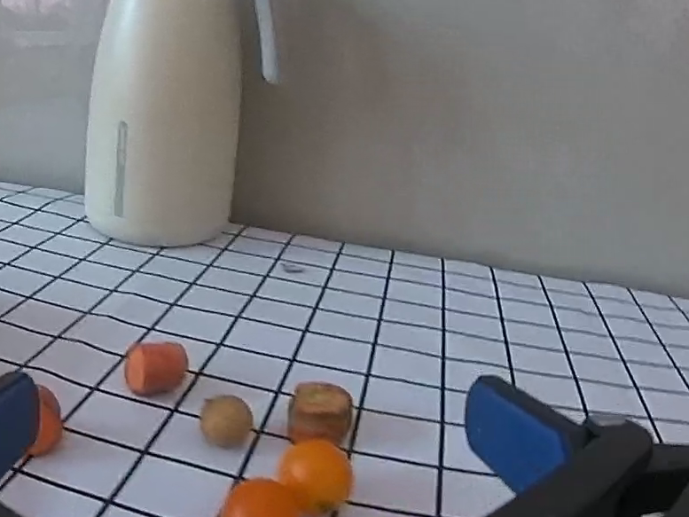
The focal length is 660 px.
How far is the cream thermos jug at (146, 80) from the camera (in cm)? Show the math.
Physical size ≈ 12.4 cm
Edges: (93, 74), (240, 92)
Apparent size = √((240 - 93)² + (92 - 74)²) = 148 px
Distance from the camera = focal length · physical size / apparent size = 660 · 12.4 / 148 = 55.3 cm
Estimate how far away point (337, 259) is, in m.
0.568
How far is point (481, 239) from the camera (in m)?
0.595
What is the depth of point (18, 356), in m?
0.368
